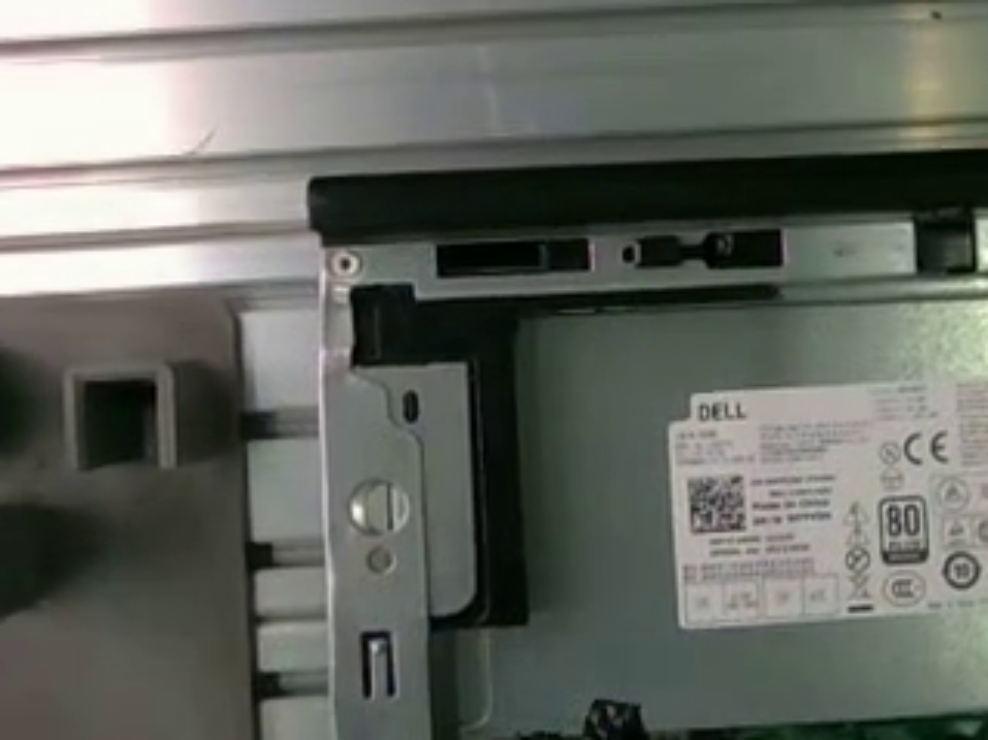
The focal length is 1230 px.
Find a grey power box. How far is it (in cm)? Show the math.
Location: (840, 512)
Edge pixels: (797, 304), (820, 718)
Apparent size = √((820 − 797)² + (718 − 304)²) = 415 px
Physical size ≈ 7.5 cm
Distance from the camera = focal length × physical size ÷ apparent size = 1230 × 7.5 ÷ 415 = 22.2 cm
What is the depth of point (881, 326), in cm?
22.2
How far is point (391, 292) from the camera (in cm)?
21.1
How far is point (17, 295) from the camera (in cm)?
37.5
